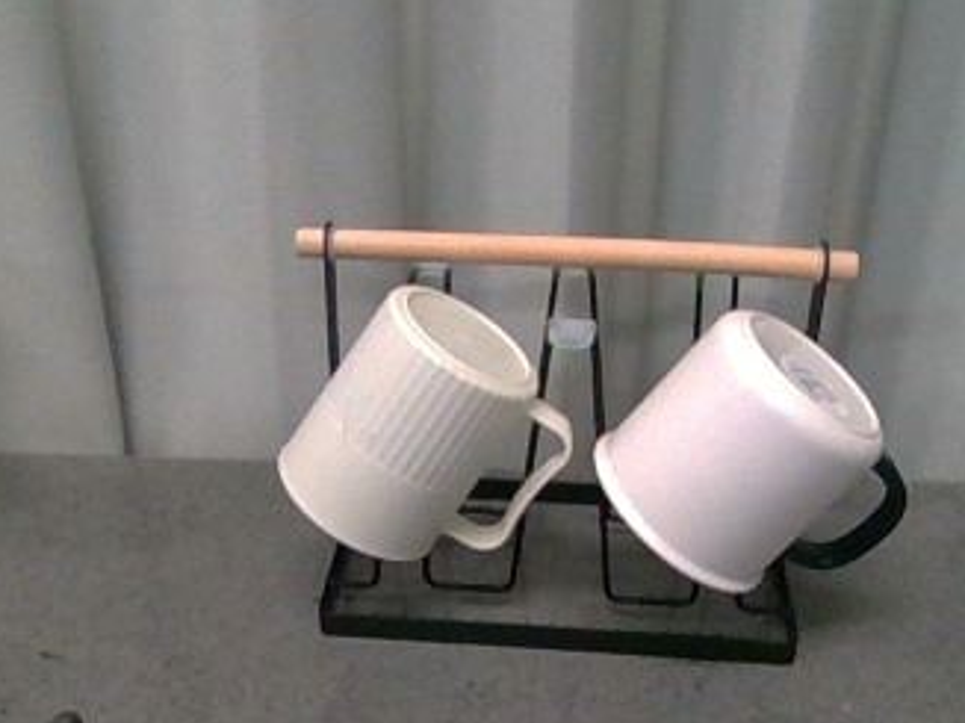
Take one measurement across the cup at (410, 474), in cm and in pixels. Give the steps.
Real size ≈ 11.4 cm
Opposite edges: (357, 551), (507, 335)
Size in pixels = √((507 − 357)² + (551 − 335)²) = 263 px
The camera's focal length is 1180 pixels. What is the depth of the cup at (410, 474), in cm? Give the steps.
Distance from the camera = focal length × real size / size in pixels = 1180 × 11.4 / 263 = 51.1 cm
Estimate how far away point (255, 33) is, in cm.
57.1
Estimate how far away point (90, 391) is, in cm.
69.0
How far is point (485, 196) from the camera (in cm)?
63.7
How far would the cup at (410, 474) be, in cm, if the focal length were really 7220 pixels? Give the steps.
Distance from the camera = focal length × real size / size in pixels = 7220 × 11.4 / 263 = 313.0 cm
